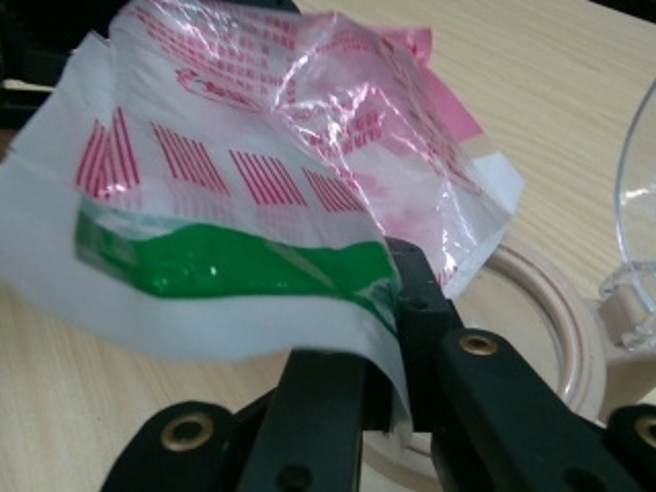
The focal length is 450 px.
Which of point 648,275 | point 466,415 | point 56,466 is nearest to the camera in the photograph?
point 466,415

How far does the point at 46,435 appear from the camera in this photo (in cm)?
20.3

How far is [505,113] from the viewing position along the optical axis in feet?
1.098

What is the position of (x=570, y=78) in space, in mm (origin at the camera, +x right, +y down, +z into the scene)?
(201, -138, 361)

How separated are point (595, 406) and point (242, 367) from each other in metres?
0.156

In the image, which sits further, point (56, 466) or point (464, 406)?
point (56, 466)

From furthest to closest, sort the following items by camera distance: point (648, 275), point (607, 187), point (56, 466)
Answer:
1. point (607, 187)
2. point (56, 466)
3. point (648, 275)

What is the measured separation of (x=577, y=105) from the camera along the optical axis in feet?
1.109

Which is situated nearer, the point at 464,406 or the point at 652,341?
the point at 464,406

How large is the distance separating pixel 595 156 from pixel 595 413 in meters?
0.255

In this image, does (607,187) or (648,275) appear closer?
(648,275)

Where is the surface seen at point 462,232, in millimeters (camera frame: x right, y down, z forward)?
(39, -4, 130)

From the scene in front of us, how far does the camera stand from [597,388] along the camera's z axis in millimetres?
110

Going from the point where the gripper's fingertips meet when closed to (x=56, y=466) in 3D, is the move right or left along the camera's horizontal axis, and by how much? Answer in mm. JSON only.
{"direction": "left", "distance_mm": 129}

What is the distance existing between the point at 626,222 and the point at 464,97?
0.858ft

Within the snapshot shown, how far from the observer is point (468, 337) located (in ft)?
0.240

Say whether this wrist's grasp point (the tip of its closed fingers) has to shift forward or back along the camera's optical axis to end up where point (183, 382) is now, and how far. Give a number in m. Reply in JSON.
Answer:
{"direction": "forward", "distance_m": 0.102}

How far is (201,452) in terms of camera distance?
0.054 meters

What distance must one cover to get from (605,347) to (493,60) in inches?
13.10

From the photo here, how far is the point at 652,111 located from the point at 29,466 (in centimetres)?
26.2

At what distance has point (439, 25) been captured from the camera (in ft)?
1.406

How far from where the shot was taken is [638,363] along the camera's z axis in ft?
0.403

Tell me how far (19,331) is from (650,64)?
19.71 inches

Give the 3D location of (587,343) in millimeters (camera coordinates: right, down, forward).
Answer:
(69, 26, 117)

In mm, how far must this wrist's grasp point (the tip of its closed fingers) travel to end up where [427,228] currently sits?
28

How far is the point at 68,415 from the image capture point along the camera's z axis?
0.683ft

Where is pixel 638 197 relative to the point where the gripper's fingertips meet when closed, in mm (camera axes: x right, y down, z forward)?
(71, -19, 3)
